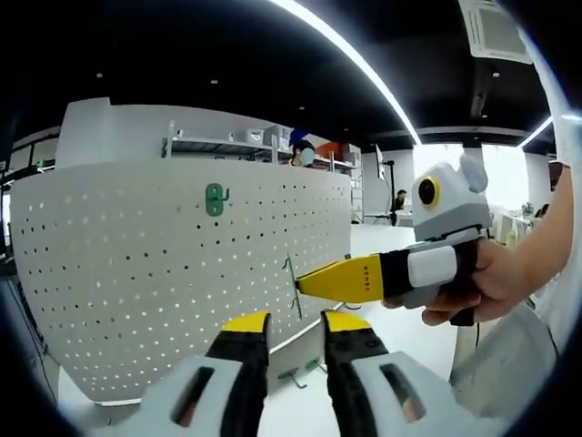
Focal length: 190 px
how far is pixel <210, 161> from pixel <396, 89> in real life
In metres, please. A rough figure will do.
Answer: around 3.61 metres
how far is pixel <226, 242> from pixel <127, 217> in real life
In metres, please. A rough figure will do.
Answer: around 0.15 metres
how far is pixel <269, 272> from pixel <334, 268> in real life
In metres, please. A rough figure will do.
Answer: around 0.24 metres
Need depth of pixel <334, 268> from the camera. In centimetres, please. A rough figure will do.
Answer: around 10 centimetres
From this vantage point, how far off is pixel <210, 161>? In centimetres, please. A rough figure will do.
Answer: around 24 centimetres
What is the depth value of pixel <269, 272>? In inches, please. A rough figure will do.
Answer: around 13 inches
